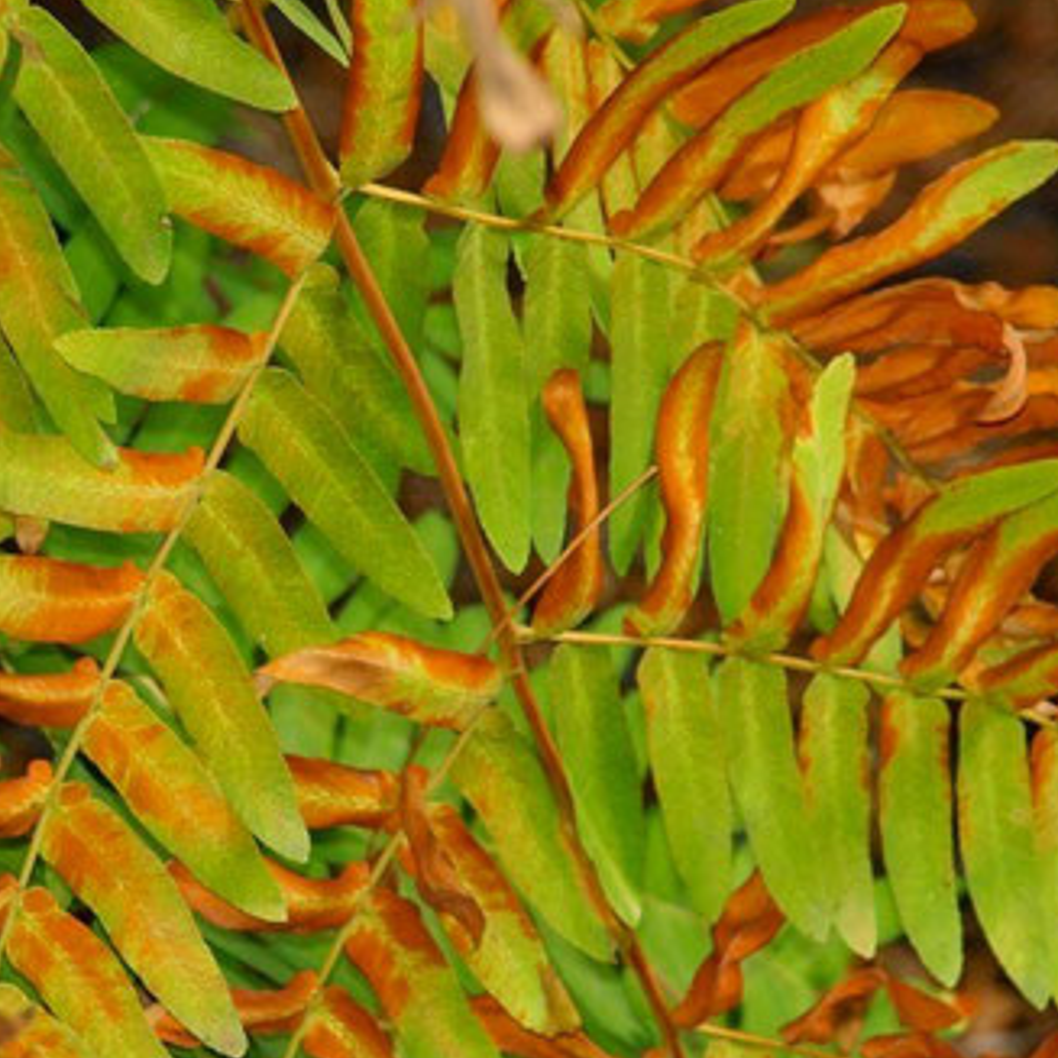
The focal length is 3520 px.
What's the z-distance of the yellow-green leaflet at <493, 393> from the camera in centimeters?
Answer:
~53.4 cm
At what distance from the camera does the fern stem at <1036, 719> appear in centimeters?
Answer:
~54.7 cm
I'd like the distance from the camera to the thin brown stem at <467, 529>. Use centimeters.
Answer:
~54.9 cm
What's the depth of point <687, 412> in this frame in centimeters?
Answer:
~52.9 cm
How far apart are the fern stem at <1036, 719> and point <545, 399> in real space, point to point in centimeters?
Answer:
~9.1 cm
